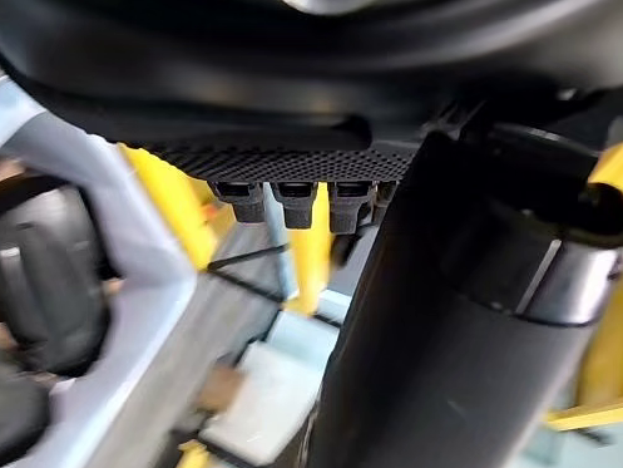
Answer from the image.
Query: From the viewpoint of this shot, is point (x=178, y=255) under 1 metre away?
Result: yes
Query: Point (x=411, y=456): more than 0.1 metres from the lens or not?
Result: no
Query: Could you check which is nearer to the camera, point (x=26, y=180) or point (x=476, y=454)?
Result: point (x=476, y=454)
